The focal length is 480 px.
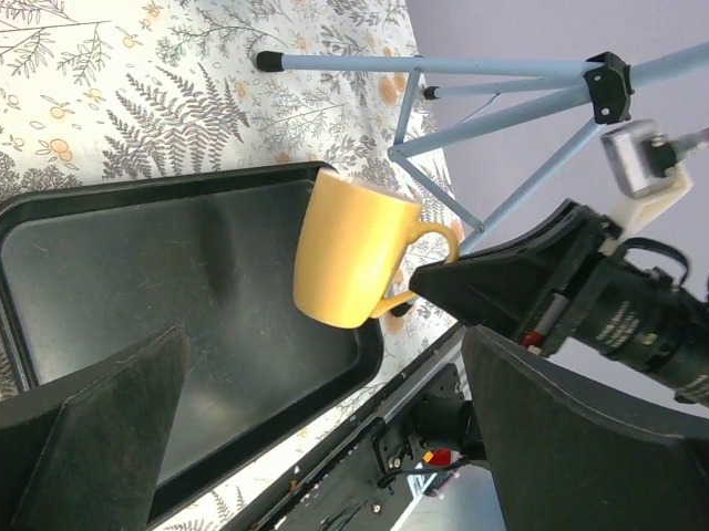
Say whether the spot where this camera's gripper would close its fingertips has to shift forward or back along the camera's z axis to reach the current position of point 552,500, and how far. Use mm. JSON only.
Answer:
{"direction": "back", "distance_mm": 56}

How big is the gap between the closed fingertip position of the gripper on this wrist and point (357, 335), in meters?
0.398

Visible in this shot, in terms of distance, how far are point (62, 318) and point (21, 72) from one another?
168 mm

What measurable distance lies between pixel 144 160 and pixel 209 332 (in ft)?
0.490

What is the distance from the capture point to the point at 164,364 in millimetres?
125

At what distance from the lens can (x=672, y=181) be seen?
0.898 feet

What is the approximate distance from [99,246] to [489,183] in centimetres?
61.9

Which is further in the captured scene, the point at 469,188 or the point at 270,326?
the point at 469,188

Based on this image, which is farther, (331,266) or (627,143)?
(331,266)

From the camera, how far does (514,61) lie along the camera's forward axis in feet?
1.392

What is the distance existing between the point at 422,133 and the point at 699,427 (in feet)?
2.202

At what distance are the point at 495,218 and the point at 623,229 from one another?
0.231m

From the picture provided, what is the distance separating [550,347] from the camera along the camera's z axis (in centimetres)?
29.6

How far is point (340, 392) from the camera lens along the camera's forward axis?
1.605ft

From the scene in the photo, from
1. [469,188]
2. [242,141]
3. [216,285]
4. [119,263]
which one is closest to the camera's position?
[119,263]

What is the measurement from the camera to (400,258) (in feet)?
1.092

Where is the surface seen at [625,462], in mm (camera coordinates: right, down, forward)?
(40, 29, 71)

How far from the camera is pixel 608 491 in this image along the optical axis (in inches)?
2.95

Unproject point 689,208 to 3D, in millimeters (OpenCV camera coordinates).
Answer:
(443, -75, 644)

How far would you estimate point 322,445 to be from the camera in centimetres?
49.4

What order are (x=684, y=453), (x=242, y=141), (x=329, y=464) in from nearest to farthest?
(x=684, y=453)
(x=242, y=141)
(x=329, y=464)

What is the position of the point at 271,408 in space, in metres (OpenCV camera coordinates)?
(-0.078, 0.135, 0.442)

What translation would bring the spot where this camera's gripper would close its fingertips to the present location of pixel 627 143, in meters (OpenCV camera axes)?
(0.161, -0.089, 0.124)

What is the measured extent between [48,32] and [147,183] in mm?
123

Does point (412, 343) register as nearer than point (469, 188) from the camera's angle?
Yes

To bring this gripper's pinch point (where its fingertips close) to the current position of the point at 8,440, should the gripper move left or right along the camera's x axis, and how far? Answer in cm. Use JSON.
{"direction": "left", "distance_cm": 4.0}

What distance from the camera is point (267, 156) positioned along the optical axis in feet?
1.543
